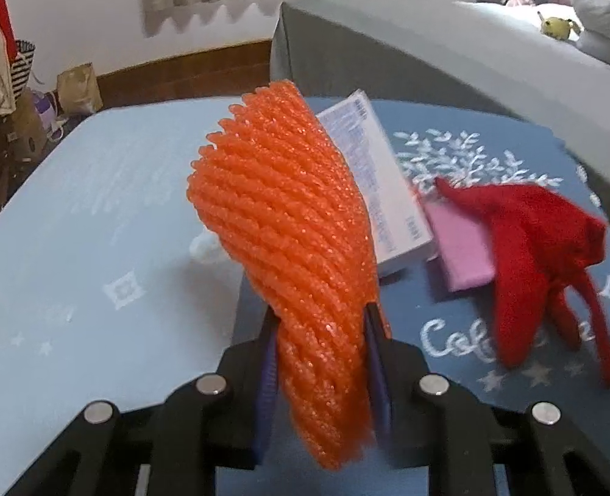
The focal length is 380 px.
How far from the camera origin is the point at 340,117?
0.209 metres

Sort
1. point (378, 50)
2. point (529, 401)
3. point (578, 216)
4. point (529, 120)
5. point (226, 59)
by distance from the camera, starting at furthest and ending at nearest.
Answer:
point (226, 59) → point (378, 50) → point (529, 120) → point (578, 216) → point (529, 401)

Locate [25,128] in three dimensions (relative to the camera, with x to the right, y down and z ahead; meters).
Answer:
(-1.218, -0.487, 1.219)

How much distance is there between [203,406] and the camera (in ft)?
0.232

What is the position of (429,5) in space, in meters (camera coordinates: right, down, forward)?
(0.513, -1.014, 1.265)

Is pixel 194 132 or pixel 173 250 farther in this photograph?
pixel 194 132

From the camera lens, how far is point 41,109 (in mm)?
1428

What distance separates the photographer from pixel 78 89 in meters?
1.526

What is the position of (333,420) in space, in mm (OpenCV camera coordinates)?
(7, 47, 94)

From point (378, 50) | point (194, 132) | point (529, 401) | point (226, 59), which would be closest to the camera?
point (529, 401)

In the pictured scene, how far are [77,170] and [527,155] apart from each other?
17.99 inches

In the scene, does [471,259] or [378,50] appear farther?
[378,50]

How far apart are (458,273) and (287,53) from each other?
151.2cm

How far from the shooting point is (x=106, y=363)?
7.13 inches

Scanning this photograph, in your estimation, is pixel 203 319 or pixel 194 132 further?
pixel 194 132

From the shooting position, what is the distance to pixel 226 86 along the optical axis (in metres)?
1.831

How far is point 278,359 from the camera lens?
9.6 centimetres

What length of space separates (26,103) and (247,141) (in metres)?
1.735

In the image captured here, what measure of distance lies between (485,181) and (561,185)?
8.7 centimetres

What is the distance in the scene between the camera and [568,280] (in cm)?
17.8

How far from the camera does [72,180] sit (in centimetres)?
30.8

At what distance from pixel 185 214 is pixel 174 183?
4.5cm

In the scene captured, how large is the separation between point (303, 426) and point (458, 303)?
0.144 meters
